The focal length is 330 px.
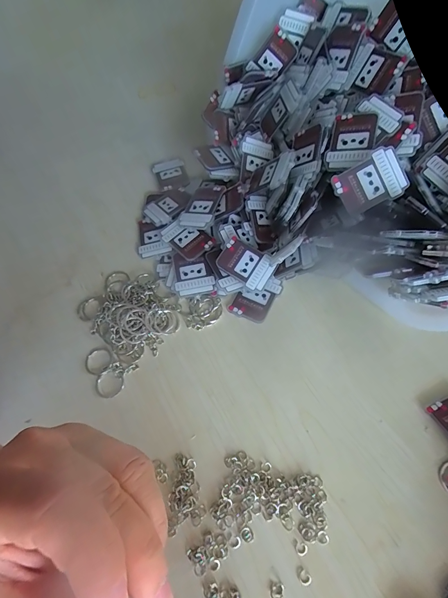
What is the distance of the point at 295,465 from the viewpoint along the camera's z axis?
0.833 ft

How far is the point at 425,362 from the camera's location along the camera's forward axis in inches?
11.06

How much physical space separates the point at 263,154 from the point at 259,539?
343 millimetres

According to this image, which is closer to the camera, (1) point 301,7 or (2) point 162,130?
(1) point 301,7

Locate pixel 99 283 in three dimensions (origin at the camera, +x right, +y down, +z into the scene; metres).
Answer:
(-0.126, -0.016, 0.331)

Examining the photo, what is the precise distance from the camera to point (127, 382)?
28.6 centimetres

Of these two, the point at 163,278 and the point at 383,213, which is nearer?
the point at 383,213

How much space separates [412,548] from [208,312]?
23.3cm

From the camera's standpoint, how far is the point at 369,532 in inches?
9.18

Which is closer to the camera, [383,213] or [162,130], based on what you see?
[383,213]

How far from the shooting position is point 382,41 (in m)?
0.30

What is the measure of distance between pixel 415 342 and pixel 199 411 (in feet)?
0.65

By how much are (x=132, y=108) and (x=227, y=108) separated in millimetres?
1097

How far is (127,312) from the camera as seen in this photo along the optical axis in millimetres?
305

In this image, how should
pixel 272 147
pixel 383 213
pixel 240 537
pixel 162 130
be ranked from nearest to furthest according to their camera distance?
pixel 240 537
pixel 383 213
pixel 272 147
pixel 162 130

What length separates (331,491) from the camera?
0.25m

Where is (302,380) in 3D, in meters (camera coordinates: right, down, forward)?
(0.067, 0.070, 0.280)

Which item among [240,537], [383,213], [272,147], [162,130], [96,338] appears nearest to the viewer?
[240,537]

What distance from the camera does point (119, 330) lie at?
299mm

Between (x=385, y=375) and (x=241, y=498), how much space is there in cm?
15.4

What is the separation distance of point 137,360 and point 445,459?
0.26m

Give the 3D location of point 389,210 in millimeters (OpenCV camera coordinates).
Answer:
(139, -74, 274)

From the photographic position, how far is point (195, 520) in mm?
237
